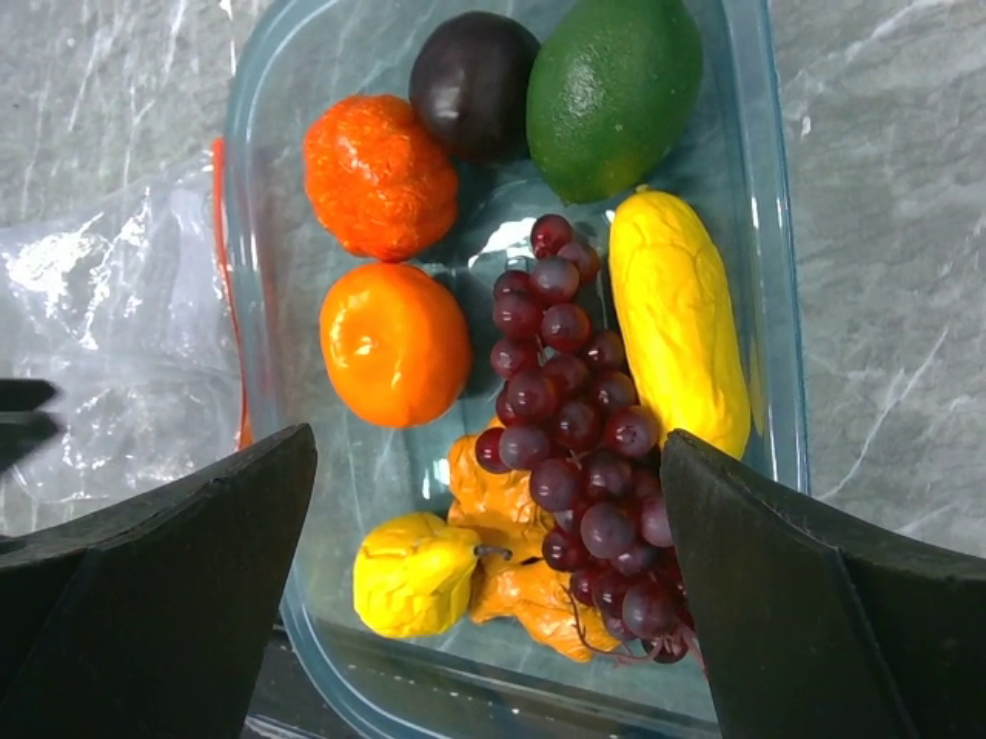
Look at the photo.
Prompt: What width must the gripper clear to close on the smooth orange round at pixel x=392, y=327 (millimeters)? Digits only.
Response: 77

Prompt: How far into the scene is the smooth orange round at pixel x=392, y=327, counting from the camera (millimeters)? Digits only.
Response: 282

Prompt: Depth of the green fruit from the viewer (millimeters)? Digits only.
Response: 220

